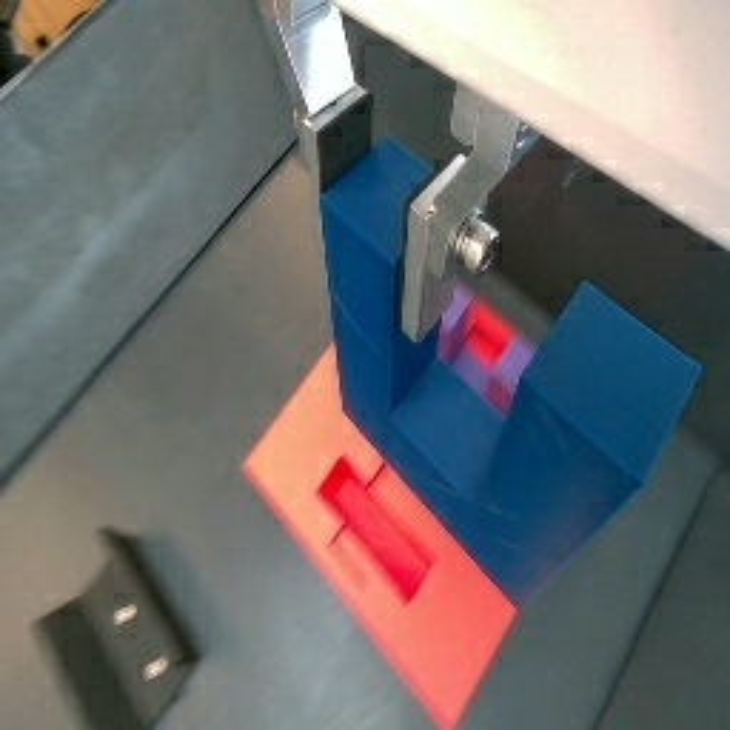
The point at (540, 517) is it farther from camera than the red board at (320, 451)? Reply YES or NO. NO
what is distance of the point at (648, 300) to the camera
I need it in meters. 0.37
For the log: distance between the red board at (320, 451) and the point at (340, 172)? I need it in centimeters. 28
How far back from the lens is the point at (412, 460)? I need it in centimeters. 18
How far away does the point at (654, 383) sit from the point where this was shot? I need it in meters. 0.10
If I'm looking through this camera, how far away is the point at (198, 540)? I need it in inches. 17
